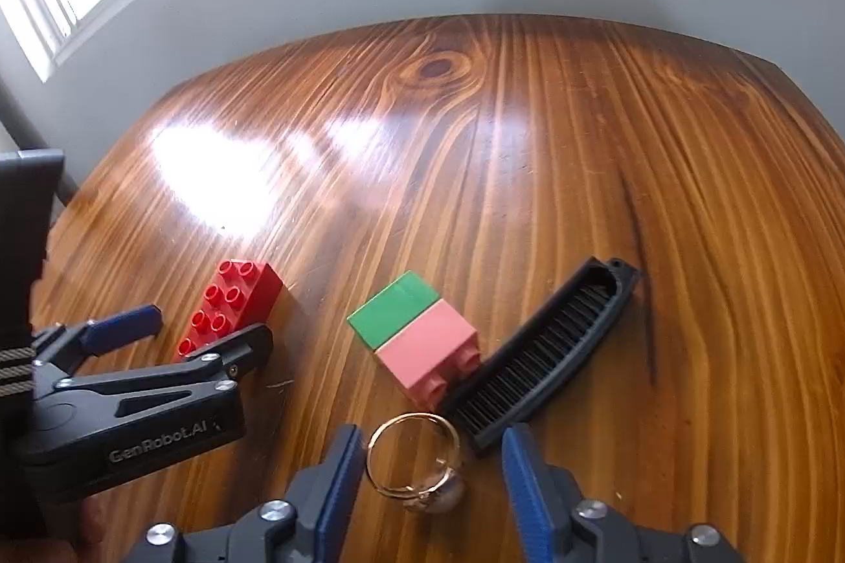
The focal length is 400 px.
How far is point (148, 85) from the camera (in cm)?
59.3
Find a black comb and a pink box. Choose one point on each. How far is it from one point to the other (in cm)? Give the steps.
Black comb: pixel (553, 344), depth ≈ 14.5 cm
Pink box: pixel (434, 350), depth ≈ 13.4 cm
Difference in the image plane ≈ 4.5 cm
Depth difference = 14.5 − 13.4 = 1.1 cm
Straight-line distance = √(difference in the image plane² + depth difference²) = √(4.5² + 1.1²) = 4.6 cm
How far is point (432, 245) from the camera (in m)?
0.197
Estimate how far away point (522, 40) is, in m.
0.318
